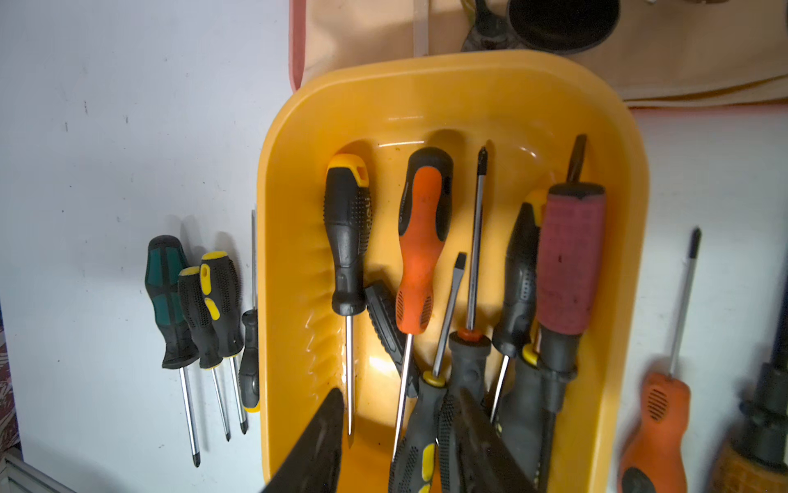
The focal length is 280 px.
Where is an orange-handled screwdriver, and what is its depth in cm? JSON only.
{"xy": [425, 206], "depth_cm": 15.0}
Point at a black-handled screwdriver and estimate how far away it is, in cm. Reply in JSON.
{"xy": [165, 250], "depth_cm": 22.4}
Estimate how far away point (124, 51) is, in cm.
25.0
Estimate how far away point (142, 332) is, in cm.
28.5
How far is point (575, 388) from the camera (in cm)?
12.2
